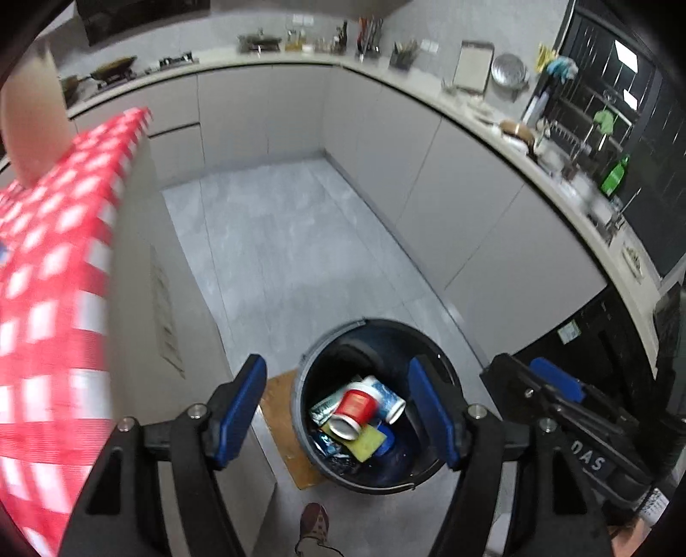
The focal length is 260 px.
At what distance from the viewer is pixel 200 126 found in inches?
47.16

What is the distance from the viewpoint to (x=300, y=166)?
68.50 inches

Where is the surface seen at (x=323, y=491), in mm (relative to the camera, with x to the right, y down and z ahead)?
(-38, 713, 739)

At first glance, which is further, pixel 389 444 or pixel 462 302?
pixel 462 302

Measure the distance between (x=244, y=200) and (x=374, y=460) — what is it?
1.493 m

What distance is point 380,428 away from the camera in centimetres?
44.6

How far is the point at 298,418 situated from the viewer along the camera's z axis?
284 millimetres

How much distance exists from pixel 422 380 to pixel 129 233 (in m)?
0.315

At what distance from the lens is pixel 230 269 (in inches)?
46.53

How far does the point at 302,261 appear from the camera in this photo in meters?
1.276

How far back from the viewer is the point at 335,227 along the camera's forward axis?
1446 mm

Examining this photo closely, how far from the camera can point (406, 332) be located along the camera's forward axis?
14.75 inches

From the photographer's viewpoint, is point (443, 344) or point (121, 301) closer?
point (121, 301)

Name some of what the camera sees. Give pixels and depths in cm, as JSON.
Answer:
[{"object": "dark round bin", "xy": [433, 469], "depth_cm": 26.8}, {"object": "blue-and-white cup", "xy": [386, 396], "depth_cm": 44.8}, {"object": "yellow sponge", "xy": [365, 442], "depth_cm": 41.3}, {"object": "red cup", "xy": [353, 408], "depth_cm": 41.2}]

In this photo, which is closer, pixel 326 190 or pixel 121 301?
pixel 121 301

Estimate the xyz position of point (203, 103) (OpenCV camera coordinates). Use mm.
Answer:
(-758, -1089, 1078)

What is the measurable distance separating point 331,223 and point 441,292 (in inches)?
28.09

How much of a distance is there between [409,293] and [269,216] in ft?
2.870
